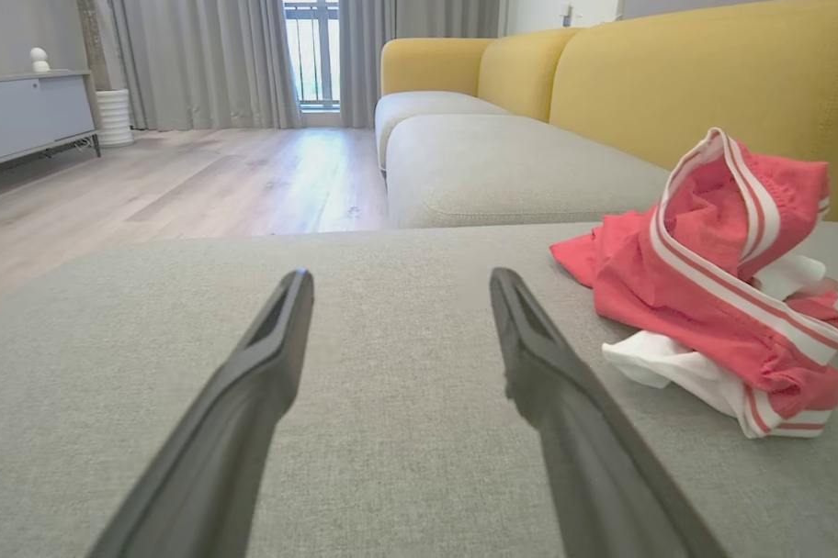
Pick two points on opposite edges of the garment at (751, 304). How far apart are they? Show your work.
Physical size ≈ 14.8 cm
Edges: (665, 186), (830, 410)
Apparent size = √((830 - 665)² + (410 - 186)²) = 278 px
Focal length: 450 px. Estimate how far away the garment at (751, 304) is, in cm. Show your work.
Depth = focal length × physical size / apparent size = 450 × 14.8 / 278 = 24.0 cm
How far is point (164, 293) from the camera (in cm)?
38.3
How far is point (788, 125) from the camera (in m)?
0.70
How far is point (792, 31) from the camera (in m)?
0.71
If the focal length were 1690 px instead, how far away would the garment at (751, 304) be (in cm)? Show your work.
Depth = focal length × physical size / apparent size = 1690 × 14.8 / 278 = 90.0 cm
